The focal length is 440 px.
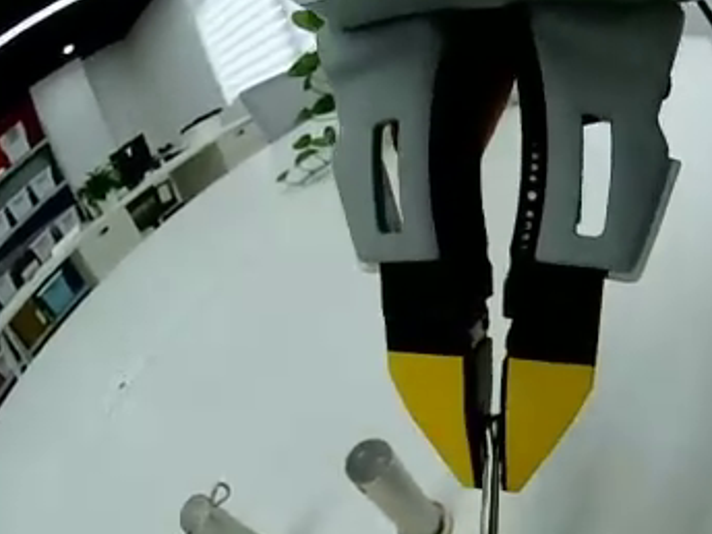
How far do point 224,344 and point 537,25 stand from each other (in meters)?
0.381

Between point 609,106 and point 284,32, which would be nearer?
point 609,106

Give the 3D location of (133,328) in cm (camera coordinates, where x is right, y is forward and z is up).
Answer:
(-32.4, 56.9, -6.8)

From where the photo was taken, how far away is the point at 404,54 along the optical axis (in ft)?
0.308

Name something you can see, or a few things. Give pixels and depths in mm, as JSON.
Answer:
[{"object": "thin cotter pin", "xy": [489, 491], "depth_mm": 107}]

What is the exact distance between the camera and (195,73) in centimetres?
419.7

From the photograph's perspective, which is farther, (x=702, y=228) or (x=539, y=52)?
(x=702, y=228)

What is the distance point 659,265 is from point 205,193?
1.076m

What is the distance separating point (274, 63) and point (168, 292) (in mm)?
3451

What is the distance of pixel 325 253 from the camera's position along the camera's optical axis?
18.26 inches

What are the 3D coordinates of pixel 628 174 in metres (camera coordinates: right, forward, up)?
(0.054, 0.077, 0.022)

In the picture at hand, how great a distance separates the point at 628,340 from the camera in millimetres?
213

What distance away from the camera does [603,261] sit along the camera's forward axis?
0.082m

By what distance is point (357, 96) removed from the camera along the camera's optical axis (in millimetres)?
102

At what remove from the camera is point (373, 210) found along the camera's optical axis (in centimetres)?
10.6

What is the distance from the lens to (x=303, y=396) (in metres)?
0.292

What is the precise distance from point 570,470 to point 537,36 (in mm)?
179

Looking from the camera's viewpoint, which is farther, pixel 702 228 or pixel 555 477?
pixel 702 228
